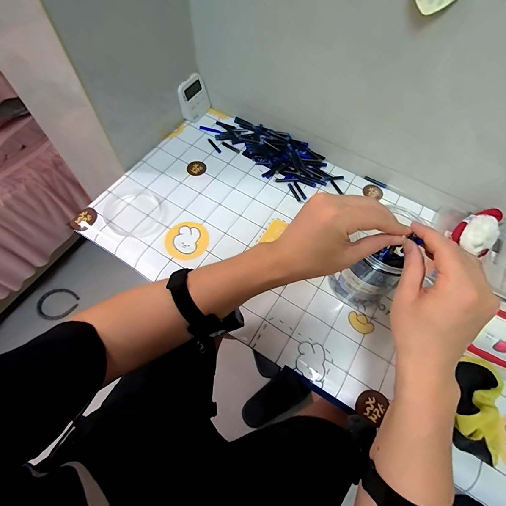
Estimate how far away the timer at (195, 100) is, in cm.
65.6
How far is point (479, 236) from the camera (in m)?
0.470
